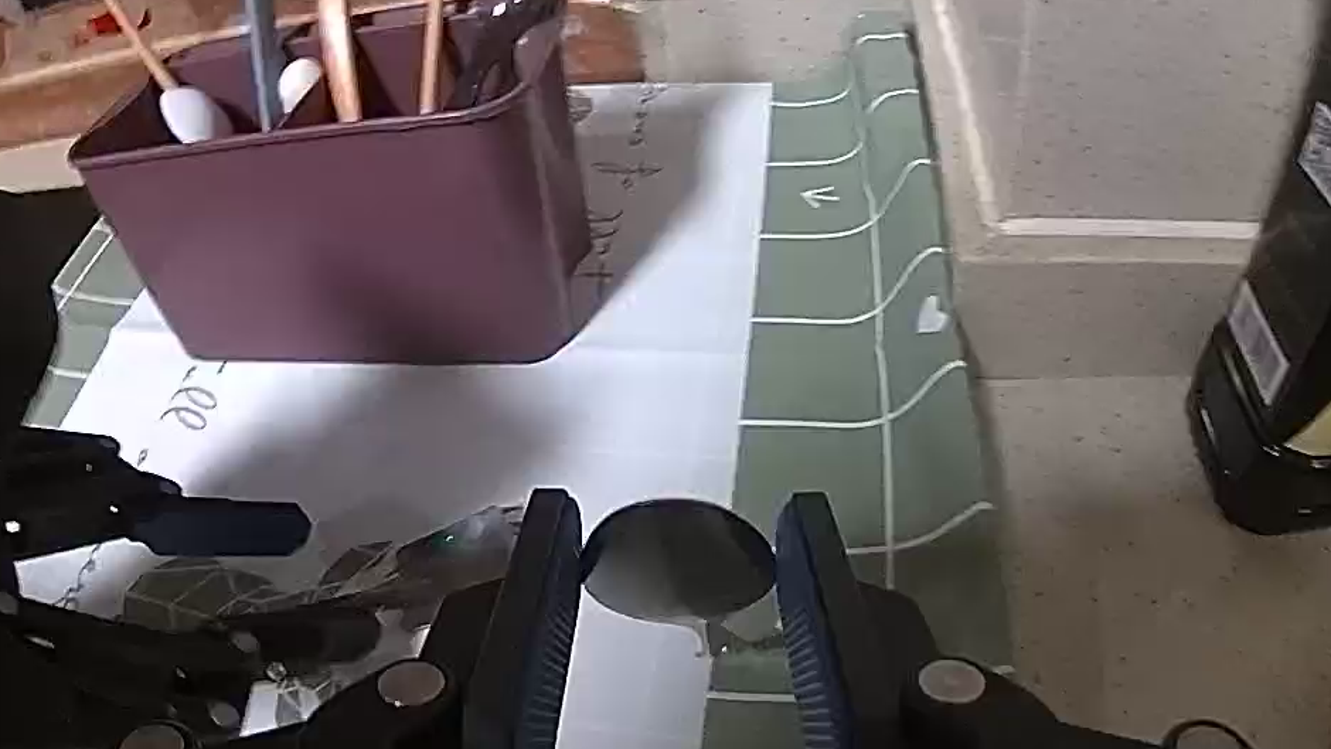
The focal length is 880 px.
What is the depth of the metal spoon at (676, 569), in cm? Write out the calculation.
Physical size ≈ 2.2 cm
Endpoints: (653, 622), (707, 502)
Size in the image = √((707 − 653)² + (622 − 502)²) = 132 px
Distance = focal length × physical size / size in the image = 880 × 2.2 / 132 = 14.7 cm
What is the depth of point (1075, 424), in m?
0.272
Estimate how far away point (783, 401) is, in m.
0.292
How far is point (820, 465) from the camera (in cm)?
27.1
